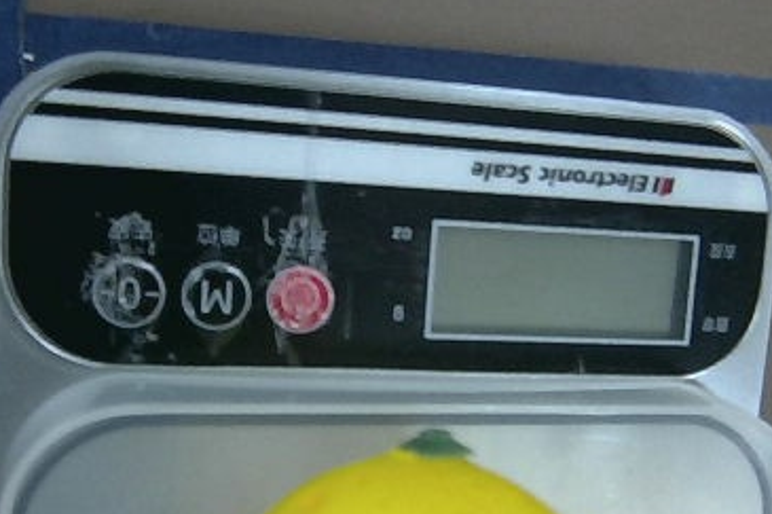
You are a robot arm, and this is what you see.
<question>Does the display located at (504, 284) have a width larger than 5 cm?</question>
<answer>No</answer>
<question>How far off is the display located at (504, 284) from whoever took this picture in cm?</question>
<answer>18.2</answer>
